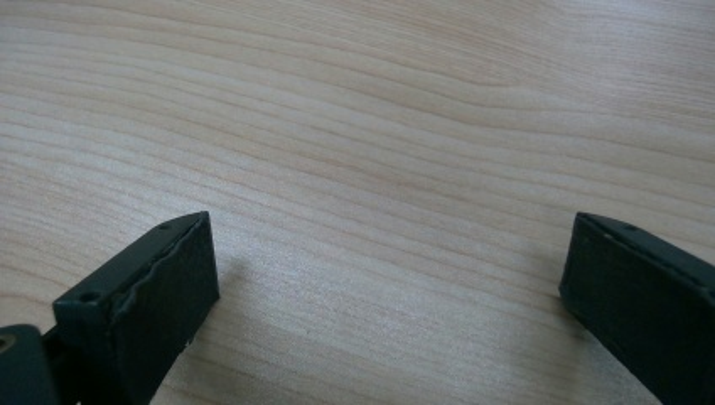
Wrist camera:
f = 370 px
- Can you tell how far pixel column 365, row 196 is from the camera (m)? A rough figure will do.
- roughly 0.11 meters
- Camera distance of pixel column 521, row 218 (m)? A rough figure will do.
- roughly 0.10 meters
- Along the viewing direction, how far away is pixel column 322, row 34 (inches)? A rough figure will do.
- roughly 6 inches
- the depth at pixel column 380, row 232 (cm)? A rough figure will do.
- roughly 10 centimeters
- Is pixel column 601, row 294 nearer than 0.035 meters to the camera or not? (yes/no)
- no
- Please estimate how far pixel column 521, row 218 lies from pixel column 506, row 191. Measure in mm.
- roughly 9 millimeters
